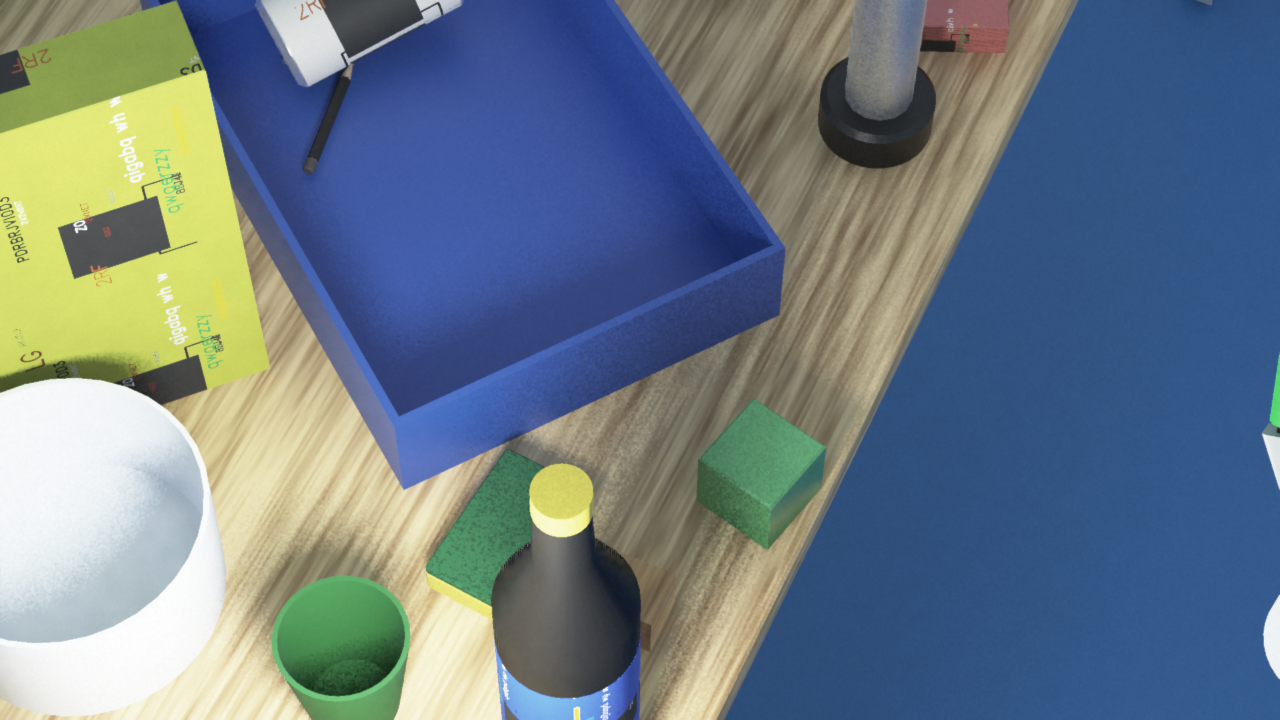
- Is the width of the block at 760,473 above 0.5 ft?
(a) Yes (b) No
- b
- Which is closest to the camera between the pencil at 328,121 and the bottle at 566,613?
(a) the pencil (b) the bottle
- b
